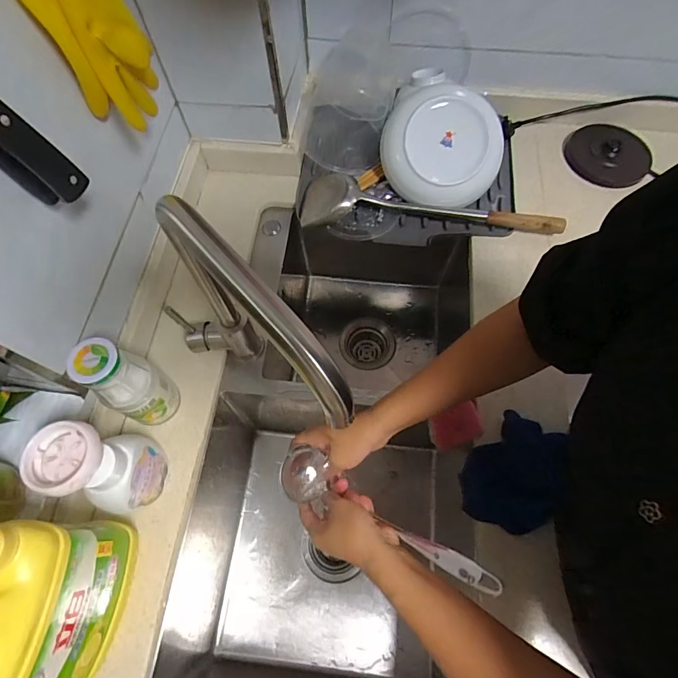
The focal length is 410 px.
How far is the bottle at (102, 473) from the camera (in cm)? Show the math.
Edge pixels: (23, 449), (165, 485)
Physical size ≈ 15.3 cm
Apparent size = √((165 - 23)² + (485 - 449)²) = 146 px
Depth = focal length · physical size / apparent size = 410 · 15.3 / 146 = 43.0 cm
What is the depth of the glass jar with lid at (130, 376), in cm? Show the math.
Edge pixels: (70, 353), (177, 410)
Physical size ≈ 14.0 cm
Apparent size = √((177 - 70)² + (410 - 353)²) = 121 px
Depth = focal length · physical size / apparent size = 410 · 14.0 / 121 = 47.4 cm
